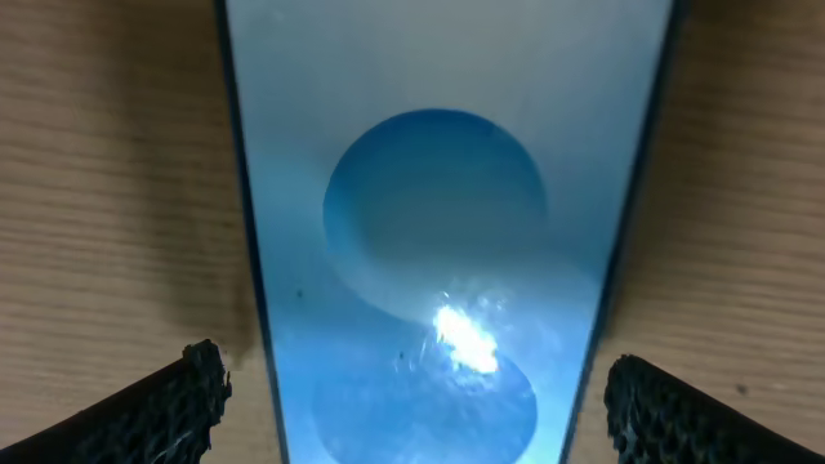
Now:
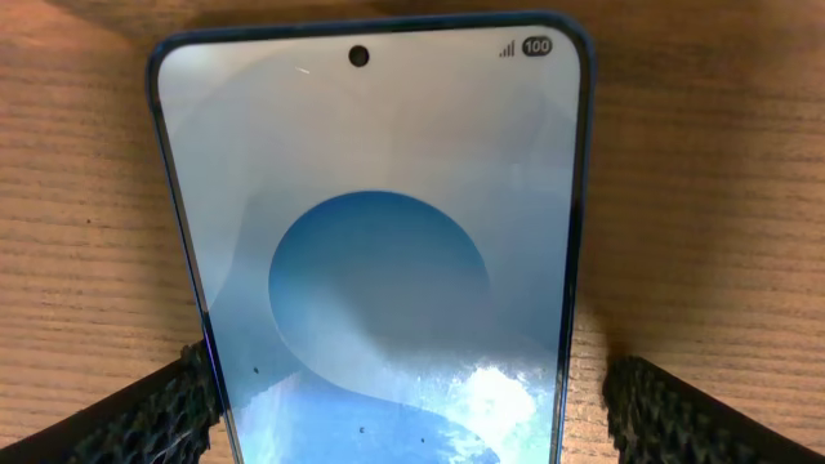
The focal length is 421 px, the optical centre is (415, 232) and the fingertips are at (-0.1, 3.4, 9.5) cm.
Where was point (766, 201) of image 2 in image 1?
[765, 140]
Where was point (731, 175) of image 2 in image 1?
[739, 113]
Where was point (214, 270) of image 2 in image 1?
[266, 179]
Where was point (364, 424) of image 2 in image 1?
[403, 351]
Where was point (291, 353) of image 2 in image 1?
[339, 274]
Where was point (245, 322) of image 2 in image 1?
[294, 238]
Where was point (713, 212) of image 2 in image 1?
[718, 148]
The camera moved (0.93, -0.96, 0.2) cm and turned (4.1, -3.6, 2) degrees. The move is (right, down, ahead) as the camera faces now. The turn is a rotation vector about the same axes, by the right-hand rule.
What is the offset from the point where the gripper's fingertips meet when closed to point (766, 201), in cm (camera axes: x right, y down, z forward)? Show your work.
In image 1: (765, 140)
Lens distortion: small
Without the rotation = (765, 140) rotated by (-4.1, 3.6, -2) degrees = (803, 154)
Disparity in y = 154 - 201 = -47 px
Pixels from centre = 154 - 232 = -78 px
Depth = (focal length · move down - pixels from centre · move ahead) / disparity = (421 · (-0.96) - (-78) · 0.2) / (-47) = (-404.16 - (-15.6)) / (-47) = -388.56 / (-47) = 8.3 cm
Right of the camera = (x - centre x) · depth / focal length = (766 - 415) · 8.3 / 421 = 6.9 cm
Down from the camera = (y - centre y) · depth / focal length = (201 - 232) · 8.3 / 421 = -0.6 cm
From the fingertips = (right, down, depth) - fingertips = (6.9, -0.6, 8.3) - (-0.1, 3.4, 9.5) = (7.0, -4.0, -1.2) cm
Between the fingers? no
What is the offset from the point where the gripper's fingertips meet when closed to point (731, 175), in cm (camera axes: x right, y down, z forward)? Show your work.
In image 1: (739, 113)
Lens distortion: small
Without the rotation = (739, 113) rotated by (-4.1, 3.6, -2) degrees = (772, 128)
Disparity in y = 128 - 175 = -47 px
Pixels from centre = 128 - 232 = -104 px
Depth = (focal length · move down - pixels from centre · move ahead) / disparity = (421 · (-0.96) - (-104) · 0.2) / (-47) = (-404.16 - (-20.8)) / (-47) = -383.36 / (-47) = 8.2 cm
Right of the camera = (x - centre x) · depth / focal length = (731 - 415) · 8.2 / 421 = 6.2 cm
Down from the camera = (y - centre y) · depth / focal length = (175 - 232) · 8.2 / 421 = -1.1 cm
From the fingertips = (right, down, depth) - fingertips = (6.2, -1.1, 8.2) - (-0.1, 3.4, 9.5) = (6.3, -4.5, -1.3) cm
Between the fingers? no
